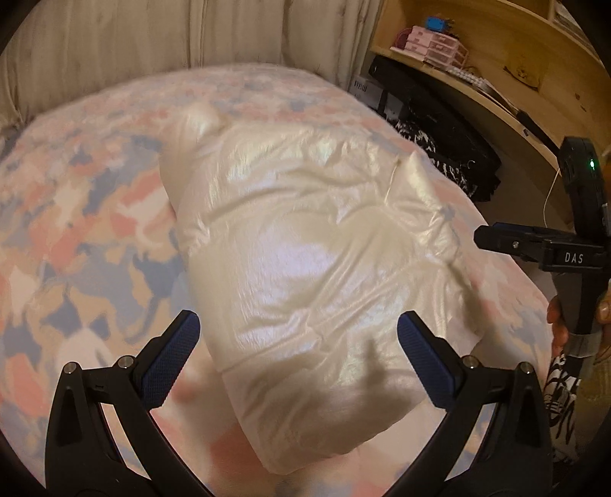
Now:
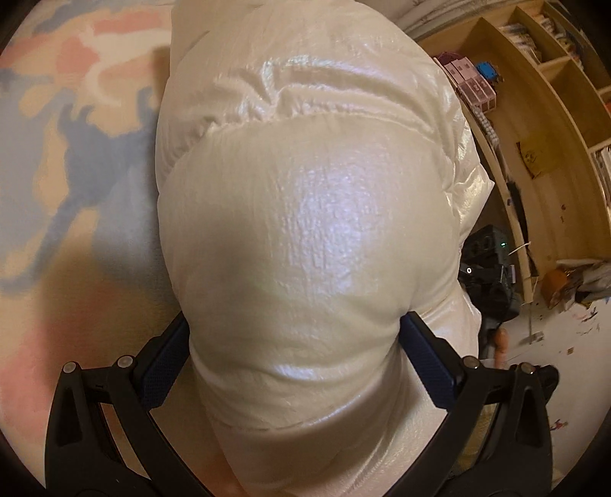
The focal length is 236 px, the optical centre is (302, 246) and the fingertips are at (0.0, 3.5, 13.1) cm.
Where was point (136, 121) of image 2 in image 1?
[174, 250]
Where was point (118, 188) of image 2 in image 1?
[175, 284]
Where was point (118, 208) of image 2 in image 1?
[177, 293]
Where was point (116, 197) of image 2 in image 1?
[175, 289]
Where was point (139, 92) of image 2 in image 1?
[169, 233]
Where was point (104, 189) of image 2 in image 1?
[169, 288]
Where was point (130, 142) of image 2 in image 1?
[174, 261]
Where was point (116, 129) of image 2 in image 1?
[165, 258]
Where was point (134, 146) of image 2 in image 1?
[178, 263]
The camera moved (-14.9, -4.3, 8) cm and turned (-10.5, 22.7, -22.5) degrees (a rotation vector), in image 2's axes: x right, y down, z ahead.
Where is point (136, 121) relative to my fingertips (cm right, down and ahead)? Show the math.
Same point in image 1: (174, 250)
Lens distortion: too large to triangulate
Depth ~ 13.6 cm
Right of the camera ~ -13.5 cm
Down from the camera ~ -10.1 cm
Offset = (right, down, depth) - fingertips = (-13.5, -10.1, 13.6) - (0.0, 3.5, 13.1) = (-13.5, -13.6, 0.5) cm
Between the fingers? no
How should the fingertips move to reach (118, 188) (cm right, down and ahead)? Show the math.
Same point in image 1: (175, 284)
Lens distortion: significant, but it mostly cancels in the depth
Without the rotation = (175, 284) rotated by (10.5, -22.7, 22.5) degrees = (13, 151)
Shift in x = 13 - 118 = -105 px
Pixels from centre = 13 - 302 = -289 px
Depth = (focal length * move right - pixels from centre * move ahead) / shift = (236 * (-14.9) - (-289) * 8) / (-105) = (-3516.4 - (-2312)) / (-105) = -1204.4 / (-105) = 11.5 cm
Right of the camera ~ -12.0 cm
Down from the camera ~ -3.8 cm
Offset = (right, down, depth) - fingertips = (-12.0, -3.8, 11.5) - (0.0, 3.5, 13.1) = (-12.0, -7.3, -1.6) cm
Between the fingers? no
